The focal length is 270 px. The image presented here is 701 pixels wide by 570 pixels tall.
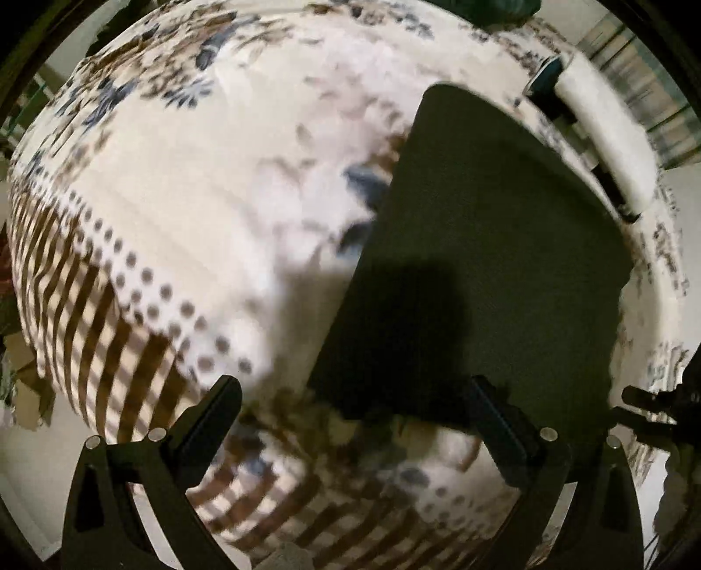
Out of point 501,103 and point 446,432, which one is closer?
point 446,432

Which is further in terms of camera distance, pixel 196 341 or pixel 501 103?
pixel 501 103

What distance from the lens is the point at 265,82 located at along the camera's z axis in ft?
0.577

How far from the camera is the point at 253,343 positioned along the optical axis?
146 millimetres

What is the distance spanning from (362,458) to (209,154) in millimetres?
233

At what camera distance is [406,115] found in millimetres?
195

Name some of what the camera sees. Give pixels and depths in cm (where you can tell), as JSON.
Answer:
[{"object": "small dark garment", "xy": [491, 263]}, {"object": "floral bedspread", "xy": [210, 184], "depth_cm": 15.4}]

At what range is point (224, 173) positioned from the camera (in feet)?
0.516

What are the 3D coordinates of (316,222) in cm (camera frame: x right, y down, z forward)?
(-2.2, -4.7, 16.4)

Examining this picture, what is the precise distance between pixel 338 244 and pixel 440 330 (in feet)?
0.270

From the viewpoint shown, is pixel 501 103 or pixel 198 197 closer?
pixel 198 197

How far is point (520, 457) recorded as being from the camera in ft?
0.188

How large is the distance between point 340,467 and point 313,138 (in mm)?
226

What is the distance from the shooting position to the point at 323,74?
7.40 inches

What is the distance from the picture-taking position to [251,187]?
159 millimetres

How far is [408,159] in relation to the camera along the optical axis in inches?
6.87

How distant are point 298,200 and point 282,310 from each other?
7.1cm

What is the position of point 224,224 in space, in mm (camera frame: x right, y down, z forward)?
(-81, -46, 153)
